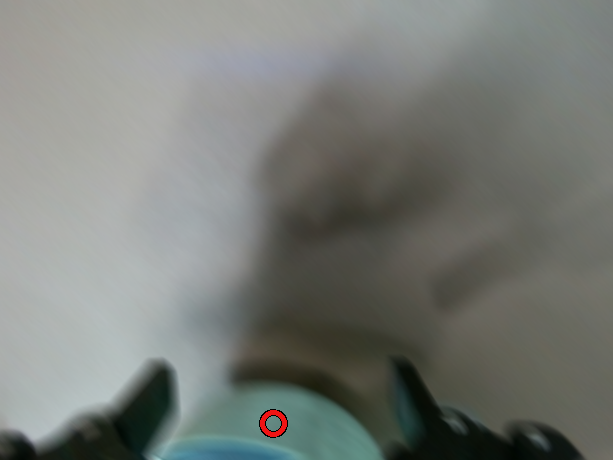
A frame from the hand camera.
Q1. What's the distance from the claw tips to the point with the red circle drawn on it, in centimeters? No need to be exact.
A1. 3 cm

